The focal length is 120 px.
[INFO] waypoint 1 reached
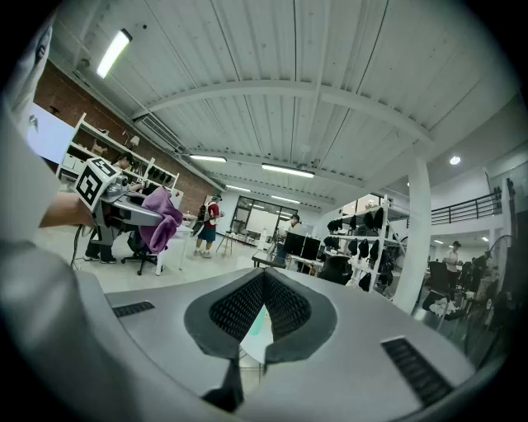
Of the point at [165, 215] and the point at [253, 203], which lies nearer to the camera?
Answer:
the point at [165, 215]
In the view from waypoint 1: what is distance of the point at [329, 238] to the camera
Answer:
281 cm
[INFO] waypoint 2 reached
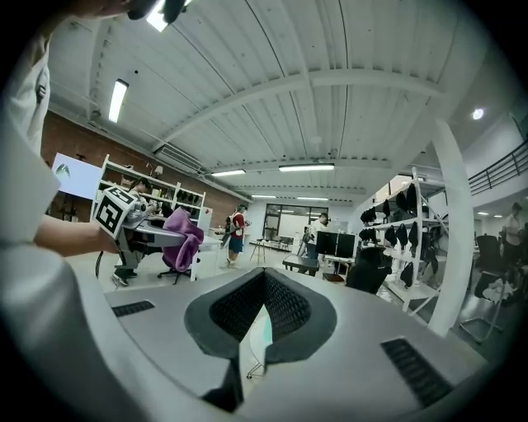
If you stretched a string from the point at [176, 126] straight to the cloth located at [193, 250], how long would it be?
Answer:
307 cm
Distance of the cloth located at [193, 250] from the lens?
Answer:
24 cm
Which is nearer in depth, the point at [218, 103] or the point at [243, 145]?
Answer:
the point at [218, 103]
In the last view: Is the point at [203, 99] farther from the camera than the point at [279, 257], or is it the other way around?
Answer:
the point at [279, 257]
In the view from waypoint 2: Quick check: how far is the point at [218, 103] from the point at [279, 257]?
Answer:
520 cm
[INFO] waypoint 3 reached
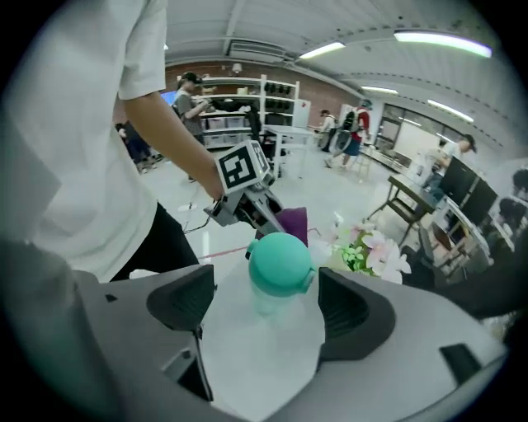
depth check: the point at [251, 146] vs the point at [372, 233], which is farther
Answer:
the point at [372, 233]
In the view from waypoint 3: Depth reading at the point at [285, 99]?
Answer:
281 cm
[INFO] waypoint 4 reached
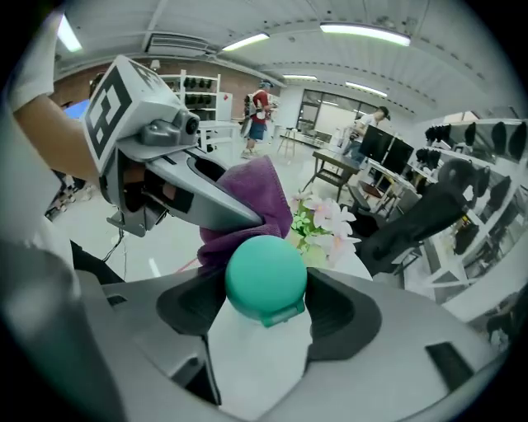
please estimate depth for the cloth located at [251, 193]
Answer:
12 cm
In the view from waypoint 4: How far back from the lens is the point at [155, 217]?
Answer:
10 cm
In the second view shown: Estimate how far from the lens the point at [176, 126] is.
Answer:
205 cm
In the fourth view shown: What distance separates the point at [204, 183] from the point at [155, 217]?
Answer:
7 cm
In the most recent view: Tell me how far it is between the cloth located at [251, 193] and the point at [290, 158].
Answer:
349 cm
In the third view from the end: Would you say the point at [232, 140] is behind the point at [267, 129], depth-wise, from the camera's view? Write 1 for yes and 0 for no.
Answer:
1
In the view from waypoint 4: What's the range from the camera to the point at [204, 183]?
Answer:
9 cm
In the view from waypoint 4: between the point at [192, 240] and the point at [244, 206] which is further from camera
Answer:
the point at [192, 240]
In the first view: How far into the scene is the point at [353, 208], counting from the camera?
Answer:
591 cm
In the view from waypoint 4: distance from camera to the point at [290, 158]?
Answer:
326 cm
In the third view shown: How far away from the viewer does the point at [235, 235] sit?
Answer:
122 cm
